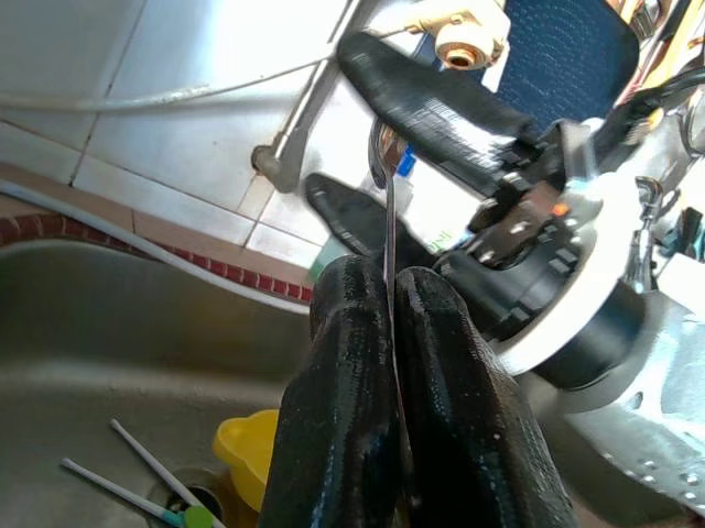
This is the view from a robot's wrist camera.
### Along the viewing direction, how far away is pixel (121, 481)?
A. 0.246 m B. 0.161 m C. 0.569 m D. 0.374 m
D. 0.374 m

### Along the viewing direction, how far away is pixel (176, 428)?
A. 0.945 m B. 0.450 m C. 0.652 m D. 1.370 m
B. 0.450 m

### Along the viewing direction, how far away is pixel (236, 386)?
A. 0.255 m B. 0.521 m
B. 0.521 m

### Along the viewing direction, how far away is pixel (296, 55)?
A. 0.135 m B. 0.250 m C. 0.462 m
C. 0.462 m

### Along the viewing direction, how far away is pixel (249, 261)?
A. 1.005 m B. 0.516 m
B. 0.516 m

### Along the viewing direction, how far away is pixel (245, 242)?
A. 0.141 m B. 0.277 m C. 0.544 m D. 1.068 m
C. 0.544 m

